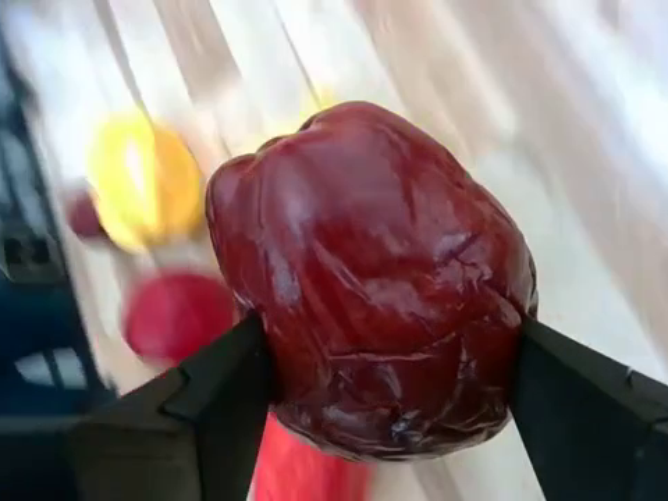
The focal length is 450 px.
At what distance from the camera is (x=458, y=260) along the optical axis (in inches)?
3.31

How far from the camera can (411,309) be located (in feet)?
0.27

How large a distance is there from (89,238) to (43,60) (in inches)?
8.12

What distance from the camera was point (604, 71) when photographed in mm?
203

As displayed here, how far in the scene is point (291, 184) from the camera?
3.45 inches

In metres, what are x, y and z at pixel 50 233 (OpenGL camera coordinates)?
(-0.249, 0.015, -0.399)

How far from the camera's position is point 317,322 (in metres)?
0.08

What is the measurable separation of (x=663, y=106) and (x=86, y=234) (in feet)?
1.18

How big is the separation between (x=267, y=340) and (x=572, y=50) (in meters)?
0.21

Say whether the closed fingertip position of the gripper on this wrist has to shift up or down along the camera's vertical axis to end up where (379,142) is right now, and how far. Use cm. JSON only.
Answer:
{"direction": "up", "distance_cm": 4.0}

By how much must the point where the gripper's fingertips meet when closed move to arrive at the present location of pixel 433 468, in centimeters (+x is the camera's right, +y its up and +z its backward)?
(3.9, -9.6, -12.6)

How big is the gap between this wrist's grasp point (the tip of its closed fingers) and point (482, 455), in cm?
15.5

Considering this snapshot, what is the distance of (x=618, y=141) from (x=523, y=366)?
0.16m

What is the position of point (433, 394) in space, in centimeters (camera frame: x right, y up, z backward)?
(1.9, -2.7, -8.5)

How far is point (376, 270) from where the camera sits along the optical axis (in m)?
0.08

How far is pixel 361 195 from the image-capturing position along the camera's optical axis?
85 mm

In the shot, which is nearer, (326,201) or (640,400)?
(640,400)

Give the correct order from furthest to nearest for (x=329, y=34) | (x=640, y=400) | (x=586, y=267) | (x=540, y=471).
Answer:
(x=329, y=34) → (x=586, y=267) → (x=540, y=471) → (x=640, y=400)

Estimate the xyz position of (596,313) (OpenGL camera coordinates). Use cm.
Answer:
(11.9, -2.9, -20.1)

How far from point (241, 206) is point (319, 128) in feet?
0.08

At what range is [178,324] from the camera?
0.872 ft

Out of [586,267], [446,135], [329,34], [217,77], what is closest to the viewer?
[586,267]

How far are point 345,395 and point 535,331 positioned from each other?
40 mm

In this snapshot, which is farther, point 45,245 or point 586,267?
point 45,245

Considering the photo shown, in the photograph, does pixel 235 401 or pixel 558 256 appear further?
pixel 558 256

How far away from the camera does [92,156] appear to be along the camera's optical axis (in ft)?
0.96

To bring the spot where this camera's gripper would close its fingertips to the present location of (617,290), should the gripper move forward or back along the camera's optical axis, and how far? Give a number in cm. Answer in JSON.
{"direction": "forward", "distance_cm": 8.9}
